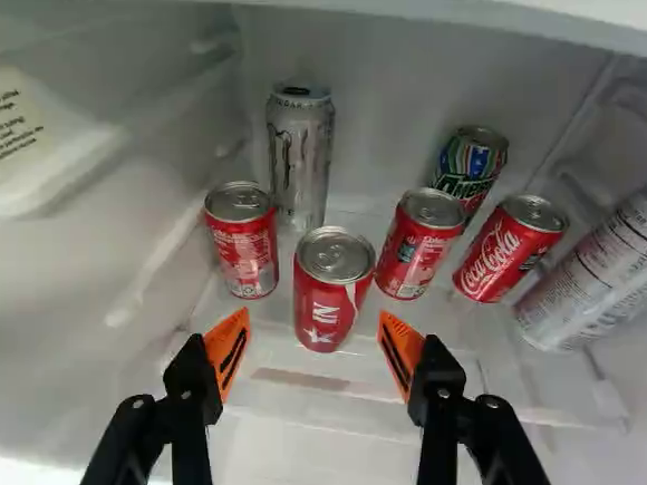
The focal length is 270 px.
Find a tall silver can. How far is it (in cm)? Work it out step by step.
Position in the image: (300, 155)
Endpoints: (269, 156), (330, 156)
Span in pixels = 330 - 269 = 61 px
Actual span ≈ 6.2 cm
Distance from the camera = focal length × actual span / span in pixels = 270 × 6.2 / 61 = 27.4 cm
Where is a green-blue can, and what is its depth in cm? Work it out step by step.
Position in the image: (469, 166)
Endpoints: (440, 152), (492, 184)
Span in pixels = √((492 - 440)² + (184 - 152)²) = 61 px
Actual span ≈ 6.6 cm
Distance from the camera = focal length × actual span / span in pixels = 270 × 6.6 / 61 = 29.2 cm
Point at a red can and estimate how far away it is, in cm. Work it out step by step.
Position in the image: (326, 310)
Endpoints: (294, 284), (365, 295)
Span in pixels = √((365 - 294)² + (295 - 284)²) = 72 px
Actual span ≈ 5.1 cm
Distance from the camera = focal length × actual span / span in pixels = 270 × 5.1 / 72 = 19.1 cm
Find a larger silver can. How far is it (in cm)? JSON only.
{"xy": [594, 273], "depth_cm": 19.2}
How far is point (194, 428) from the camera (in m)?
0.102
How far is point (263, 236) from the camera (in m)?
0.218
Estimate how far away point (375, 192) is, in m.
0.383
